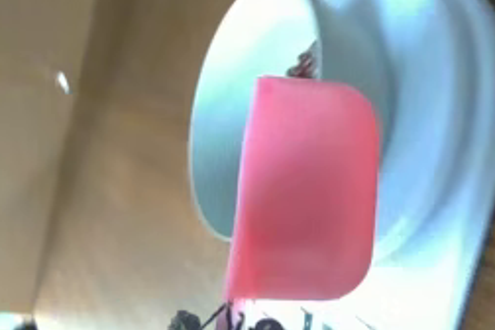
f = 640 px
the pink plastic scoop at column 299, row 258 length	4 cm
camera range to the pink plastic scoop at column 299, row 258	11 cm
